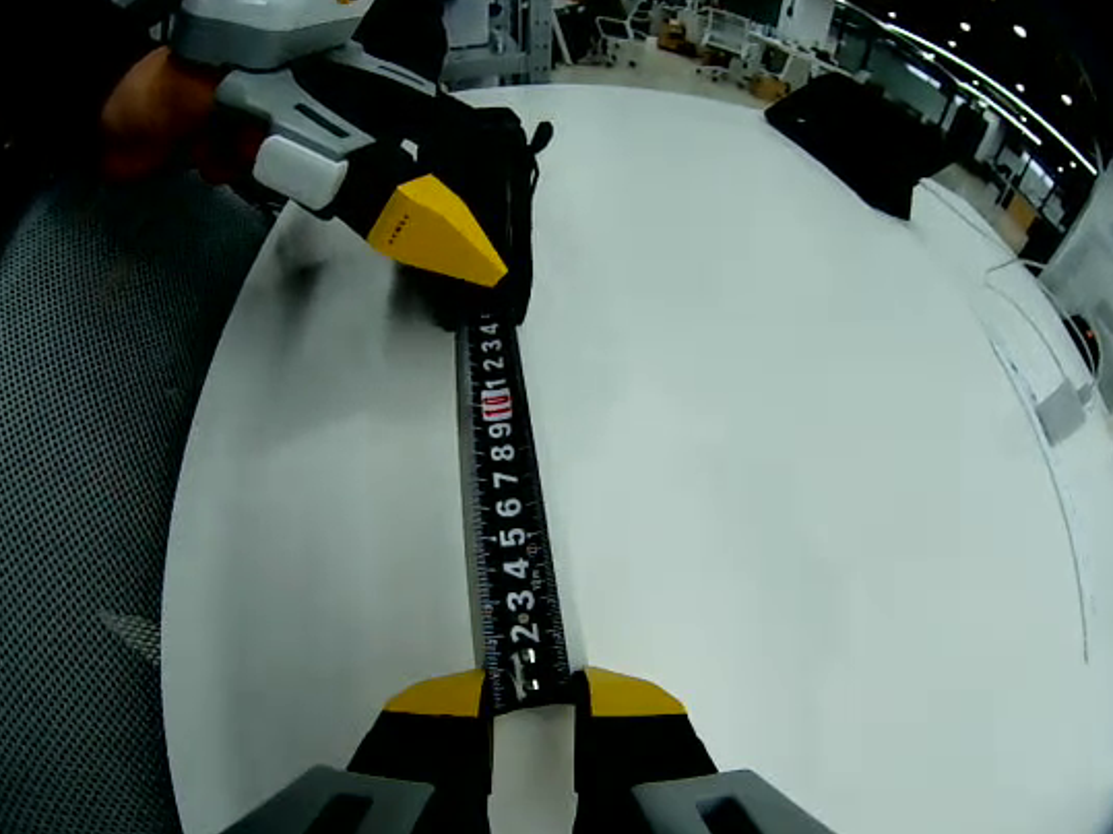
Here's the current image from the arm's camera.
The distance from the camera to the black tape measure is 5 inches.
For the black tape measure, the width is 1 inch.
